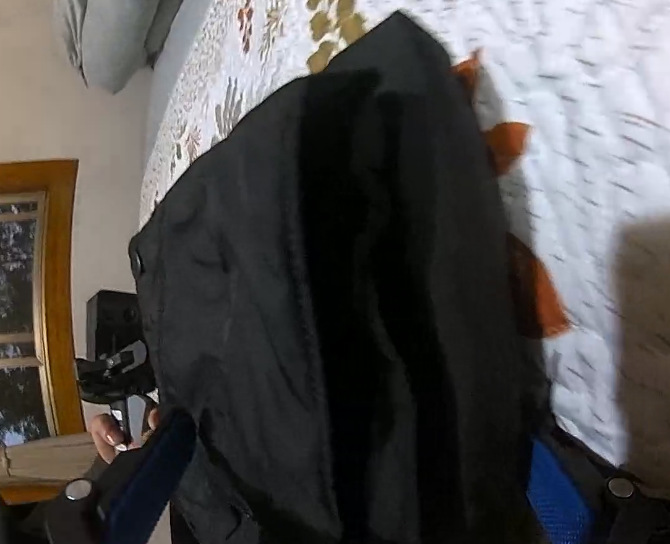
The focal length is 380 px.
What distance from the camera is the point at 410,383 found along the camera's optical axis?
3.53 inches

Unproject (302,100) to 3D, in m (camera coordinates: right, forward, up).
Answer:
(-0.009, 0.090, 0.044)

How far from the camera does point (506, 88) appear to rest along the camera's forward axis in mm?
88

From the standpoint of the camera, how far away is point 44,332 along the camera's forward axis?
1354 mm

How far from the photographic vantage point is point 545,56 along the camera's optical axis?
7.5cm

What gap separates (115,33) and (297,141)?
1.292 metres

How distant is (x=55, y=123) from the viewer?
1477 millimetres

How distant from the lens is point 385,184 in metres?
0.099

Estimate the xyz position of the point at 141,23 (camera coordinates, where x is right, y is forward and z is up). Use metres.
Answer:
(-0.611, 0.891, 0.793)

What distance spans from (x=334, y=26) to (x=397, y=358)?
0.170m

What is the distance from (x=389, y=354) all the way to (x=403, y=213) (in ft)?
0.121

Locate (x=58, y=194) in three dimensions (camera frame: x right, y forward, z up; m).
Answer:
(-1.347, 1.465, 0.403)

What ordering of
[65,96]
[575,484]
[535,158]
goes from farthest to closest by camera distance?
[65,96]
[535,158]
[575,484]

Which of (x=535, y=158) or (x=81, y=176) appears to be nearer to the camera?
(x=535, y=158)

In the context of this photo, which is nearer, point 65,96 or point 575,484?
point 575,484

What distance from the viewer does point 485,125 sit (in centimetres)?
9.6

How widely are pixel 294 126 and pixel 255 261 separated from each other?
0.121ft

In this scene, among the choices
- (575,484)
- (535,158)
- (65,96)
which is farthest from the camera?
(65,96)

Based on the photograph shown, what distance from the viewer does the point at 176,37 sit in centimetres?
84.4

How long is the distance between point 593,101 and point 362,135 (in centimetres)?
6.2

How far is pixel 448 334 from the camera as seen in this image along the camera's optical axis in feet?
0.284
